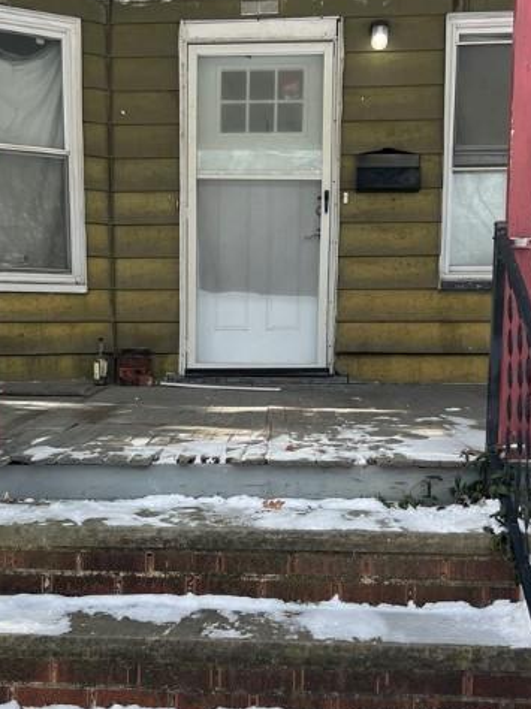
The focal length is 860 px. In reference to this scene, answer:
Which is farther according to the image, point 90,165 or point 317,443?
point 90,165

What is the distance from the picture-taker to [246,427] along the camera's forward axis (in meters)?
3.74

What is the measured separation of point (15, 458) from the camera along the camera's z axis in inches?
118

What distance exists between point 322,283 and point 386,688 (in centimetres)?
366

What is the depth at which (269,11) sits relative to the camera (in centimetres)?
558

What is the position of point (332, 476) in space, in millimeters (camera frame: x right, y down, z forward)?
(234, 428, 3001)

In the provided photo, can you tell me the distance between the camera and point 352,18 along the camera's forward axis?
559 cm

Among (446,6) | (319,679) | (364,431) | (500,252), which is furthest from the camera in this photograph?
(446,6)

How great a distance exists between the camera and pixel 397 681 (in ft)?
7.61

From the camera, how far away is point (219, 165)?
5.74m

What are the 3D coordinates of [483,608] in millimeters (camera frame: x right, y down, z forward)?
(667, 776, 2620)

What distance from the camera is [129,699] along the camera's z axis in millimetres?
2306

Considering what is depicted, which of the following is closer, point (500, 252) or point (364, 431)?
point (500, 252)

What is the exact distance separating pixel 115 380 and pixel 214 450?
261 cm

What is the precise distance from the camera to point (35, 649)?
232 centimetres

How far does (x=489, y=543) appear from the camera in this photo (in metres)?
2.65

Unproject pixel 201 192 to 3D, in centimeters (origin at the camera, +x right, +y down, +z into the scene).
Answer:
(-43, -106, 577)

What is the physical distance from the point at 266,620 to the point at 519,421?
1243 millimetres

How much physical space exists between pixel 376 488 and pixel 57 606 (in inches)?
45.6

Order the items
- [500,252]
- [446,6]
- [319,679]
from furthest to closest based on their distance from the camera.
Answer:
1. [446,6]
2. [500,252]
3. [319,679]

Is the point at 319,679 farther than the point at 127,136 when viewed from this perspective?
No

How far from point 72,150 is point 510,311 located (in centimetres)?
349

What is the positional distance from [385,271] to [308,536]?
10.9 ft
